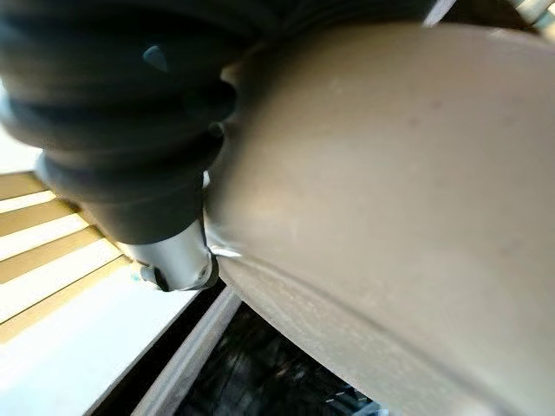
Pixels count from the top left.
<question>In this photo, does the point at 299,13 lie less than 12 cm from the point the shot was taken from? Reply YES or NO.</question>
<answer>YES</answer>
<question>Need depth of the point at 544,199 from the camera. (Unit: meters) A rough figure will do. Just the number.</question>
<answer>0.09</answer>
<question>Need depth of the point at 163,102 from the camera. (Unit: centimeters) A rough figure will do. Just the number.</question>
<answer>6</answer>
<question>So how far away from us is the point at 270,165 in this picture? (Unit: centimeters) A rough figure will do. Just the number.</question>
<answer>10</answer>
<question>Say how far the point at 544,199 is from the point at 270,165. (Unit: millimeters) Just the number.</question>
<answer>92</answer>
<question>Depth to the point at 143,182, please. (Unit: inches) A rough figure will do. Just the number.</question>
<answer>3</answer>
